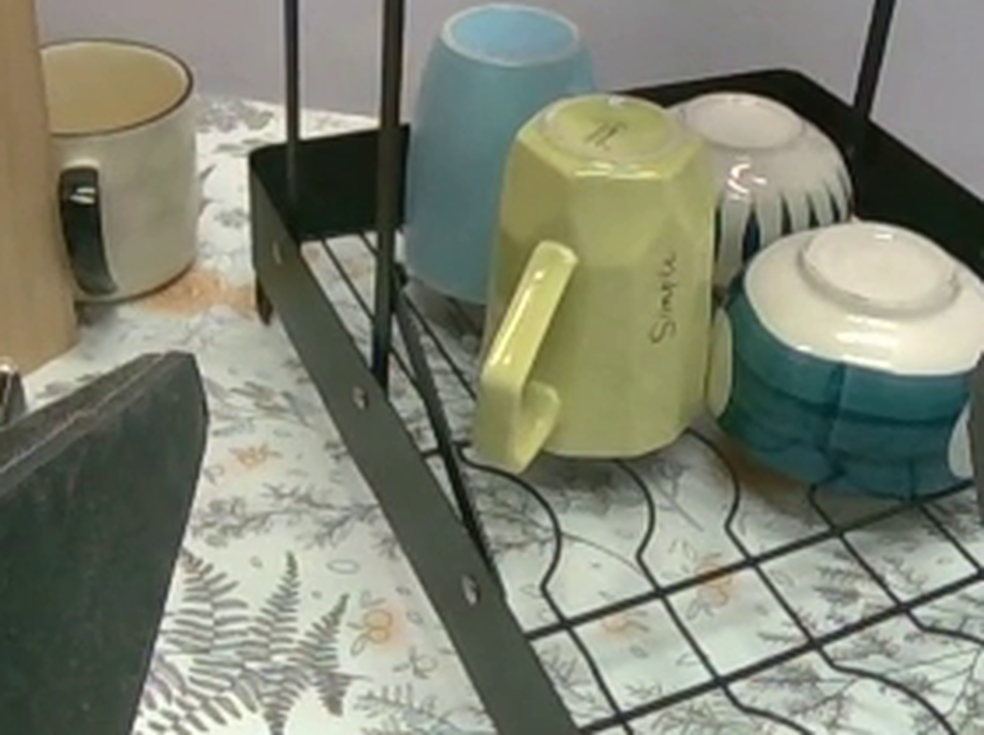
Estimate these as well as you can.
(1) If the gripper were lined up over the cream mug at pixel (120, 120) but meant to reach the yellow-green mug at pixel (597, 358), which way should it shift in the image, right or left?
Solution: right
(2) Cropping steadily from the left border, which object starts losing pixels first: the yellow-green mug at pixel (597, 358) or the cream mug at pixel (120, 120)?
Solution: the cream mug
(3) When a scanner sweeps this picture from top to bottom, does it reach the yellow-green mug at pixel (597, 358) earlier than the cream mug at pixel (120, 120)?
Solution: no
